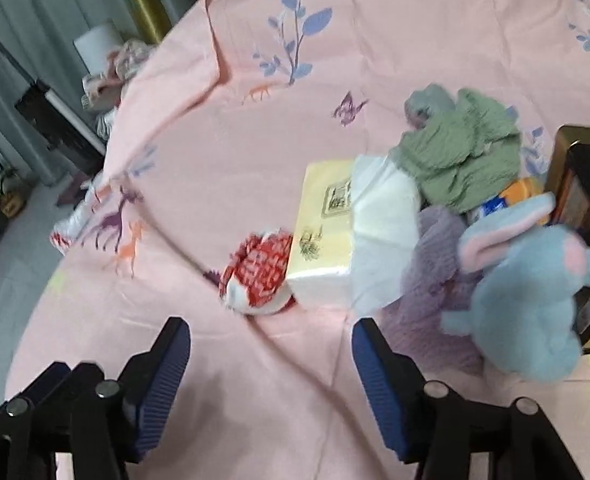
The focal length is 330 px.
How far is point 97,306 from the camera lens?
0.992ft

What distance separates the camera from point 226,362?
0.764 feet

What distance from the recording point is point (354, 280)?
0.629ft

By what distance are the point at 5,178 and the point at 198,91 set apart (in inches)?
79.86

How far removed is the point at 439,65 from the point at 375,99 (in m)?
0.15

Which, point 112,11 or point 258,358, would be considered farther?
point 112,11

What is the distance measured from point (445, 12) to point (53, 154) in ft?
6.92

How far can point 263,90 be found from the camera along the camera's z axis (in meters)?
0.51

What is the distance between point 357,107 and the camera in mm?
406

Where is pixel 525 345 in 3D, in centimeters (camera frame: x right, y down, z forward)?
(11.8, 5.3, 13.2)

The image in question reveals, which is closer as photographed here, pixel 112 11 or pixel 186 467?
pixel 186 467

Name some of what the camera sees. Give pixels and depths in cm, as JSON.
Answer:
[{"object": "pale yellow tissue pack", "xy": [325, 233], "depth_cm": 22.6}, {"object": "blue plush rabbit", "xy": [530, 308], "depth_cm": 12.6}, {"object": "green cloth", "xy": [460, 152], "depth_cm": 20.4}, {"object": "pink sheet", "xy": [325, 454], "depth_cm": 17.2}, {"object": "purple fuzzy cloth", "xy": [432, 276], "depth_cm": 17.0}]

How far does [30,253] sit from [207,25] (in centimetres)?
155.7

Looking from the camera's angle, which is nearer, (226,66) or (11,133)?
(226,66)

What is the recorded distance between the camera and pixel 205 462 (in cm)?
18.2

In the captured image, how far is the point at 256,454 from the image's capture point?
0.18 m

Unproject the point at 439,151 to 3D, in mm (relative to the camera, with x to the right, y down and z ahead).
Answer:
(102, -61, 210)

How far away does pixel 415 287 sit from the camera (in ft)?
0.56
